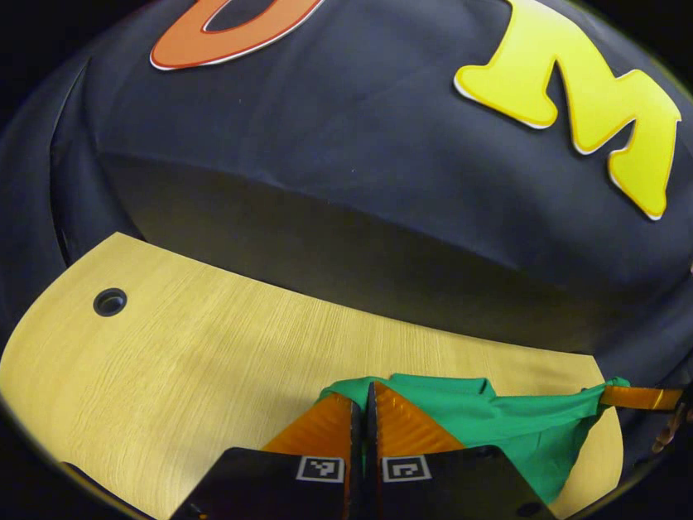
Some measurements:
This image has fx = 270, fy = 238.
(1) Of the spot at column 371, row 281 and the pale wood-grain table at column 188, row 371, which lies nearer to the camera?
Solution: The pale wood-grain table at column 188, row 371, by the look of it.
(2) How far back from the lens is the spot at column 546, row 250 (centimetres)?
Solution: It's about 23.7 centimetres away.
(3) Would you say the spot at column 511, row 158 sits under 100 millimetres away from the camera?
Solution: Nope
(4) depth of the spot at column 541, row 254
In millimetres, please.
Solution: I'd say 241 millimetres.
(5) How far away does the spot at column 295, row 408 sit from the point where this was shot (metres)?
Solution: 0.208 metres or so.
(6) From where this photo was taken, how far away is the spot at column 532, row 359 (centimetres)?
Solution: It's 34.0 centimetres away.
